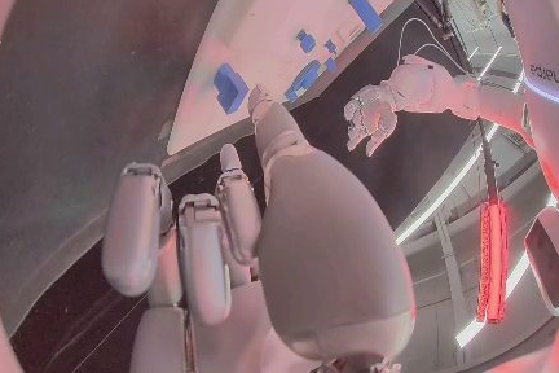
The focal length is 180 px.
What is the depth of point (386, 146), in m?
1.103
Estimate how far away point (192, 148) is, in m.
0.224
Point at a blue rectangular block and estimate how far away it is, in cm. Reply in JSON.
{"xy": [230, 86], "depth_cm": 11.1}
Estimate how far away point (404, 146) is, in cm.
109.2
